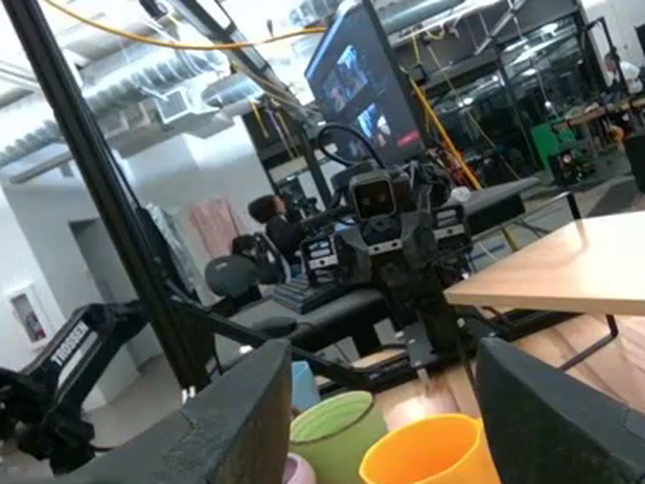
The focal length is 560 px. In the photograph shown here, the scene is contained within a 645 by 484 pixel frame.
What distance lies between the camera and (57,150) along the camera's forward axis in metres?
4.79

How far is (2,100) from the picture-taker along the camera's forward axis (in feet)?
13.43

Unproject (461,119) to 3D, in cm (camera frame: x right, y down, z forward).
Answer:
(129.2, -112.6, 516.3)

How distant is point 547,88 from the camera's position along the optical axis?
516.3cm

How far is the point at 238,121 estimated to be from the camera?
16.513 ft

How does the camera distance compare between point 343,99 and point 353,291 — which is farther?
point 343,99

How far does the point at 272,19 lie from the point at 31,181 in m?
2.56

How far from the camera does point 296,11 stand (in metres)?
4.18

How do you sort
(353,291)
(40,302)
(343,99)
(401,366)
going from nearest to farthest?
(401,366) < (353,291) < (343,99) < (40,302)

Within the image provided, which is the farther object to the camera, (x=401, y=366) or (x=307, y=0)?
(x=307, y=0)

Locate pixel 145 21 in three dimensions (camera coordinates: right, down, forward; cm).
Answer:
(-113.2, -140.7, 364.5)

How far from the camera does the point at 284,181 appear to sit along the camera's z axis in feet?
16.54

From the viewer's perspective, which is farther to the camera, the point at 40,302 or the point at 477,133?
the point at 477,133

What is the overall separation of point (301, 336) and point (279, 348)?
0.99 metres

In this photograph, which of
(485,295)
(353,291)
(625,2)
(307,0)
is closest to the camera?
(485,295)

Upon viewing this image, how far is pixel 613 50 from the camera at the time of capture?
486.5 centimetres

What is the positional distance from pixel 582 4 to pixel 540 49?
1.648 feet

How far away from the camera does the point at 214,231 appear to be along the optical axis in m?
4.95

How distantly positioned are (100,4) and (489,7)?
3.42 meters

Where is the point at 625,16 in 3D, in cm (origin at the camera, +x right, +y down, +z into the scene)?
(266.6, -198.1, 486.3)

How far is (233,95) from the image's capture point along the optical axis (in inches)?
196.85

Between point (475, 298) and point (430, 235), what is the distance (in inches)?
3.98

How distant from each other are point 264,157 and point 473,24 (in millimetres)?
2290
